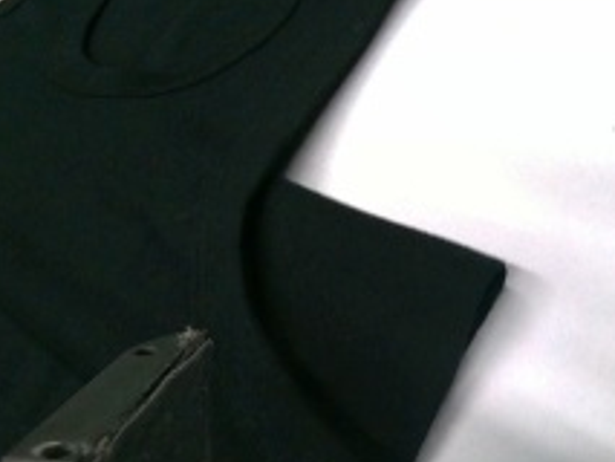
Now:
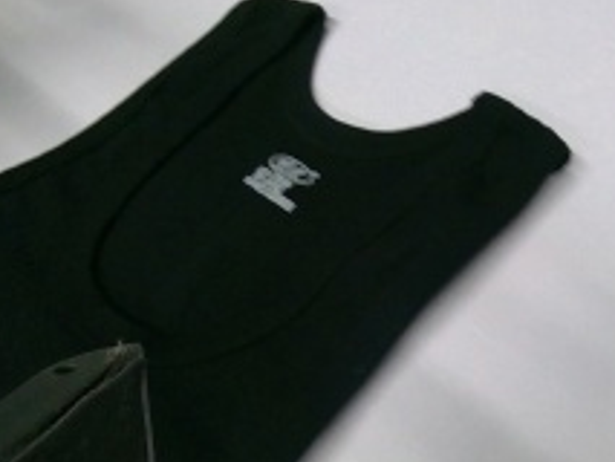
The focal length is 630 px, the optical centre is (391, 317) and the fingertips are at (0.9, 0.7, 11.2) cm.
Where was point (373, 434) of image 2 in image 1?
[381, 82]
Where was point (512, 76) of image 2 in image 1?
out of view
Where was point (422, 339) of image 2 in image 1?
[414, 1]
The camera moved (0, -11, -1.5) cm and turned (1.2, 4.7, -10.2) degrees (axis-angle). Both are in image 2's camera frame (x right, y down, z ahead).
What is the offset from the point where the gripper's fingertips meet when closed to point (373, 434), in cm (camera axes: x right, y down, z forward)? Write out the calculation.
In image 1: (381, 82)
Lens distortion: small
Corrected for the turn = (381, 82) rotated by (-1.2, -4.7, 10.2) degrees = (370, 94)
Parallax in y = 94 - 434 = -340 px
Pixels from centre = 94 - 317 = -223 px
Depth = (focal length * move down - pixels from centre * move ahead) / parallax = (630 * (-11) - (-223) * (-1.5)) / (-340) = (-6930 - 334.5) / (-340) = -7264.5 / (-340) = 21.4 cm
Right of the camera = (x - centre x) * depth / focal length = (373 - 391) * 21.4 / 630 = -0.6 cm
Down from the camera = (y - centre y) * depth / focal length = (434 - 317) * 21.4 / 630 = 4.0 cm
Offset = (right, down, depth) - fingertips = (-0.6, 4.0, 21.4) - (0.9, 0.7, 11.2) = (-1.5, 3.3, 10.2) cm
Between the fingers? no
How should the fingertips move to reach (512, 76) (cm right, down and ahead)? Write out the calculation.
In image 1: out of view, so can't triangulate
Estimated depth ≈ 28.1 cm
Right of the camera = (x - centre x) * depth / focal length = (512 - 391) * 28.1 / 630 = 5.4 cm
Down from the camera = (y - centre y) * depth / focal length = (76 - 317) * 28.1 / 630 = -10.7 cm
Offset = (right, down, depth) - fingertips = (5.4, -10.7, 28.1) - (0.9, 0.7, 11.2) = (4.5, -11.4, 16.9) cm
Between the fingers? no
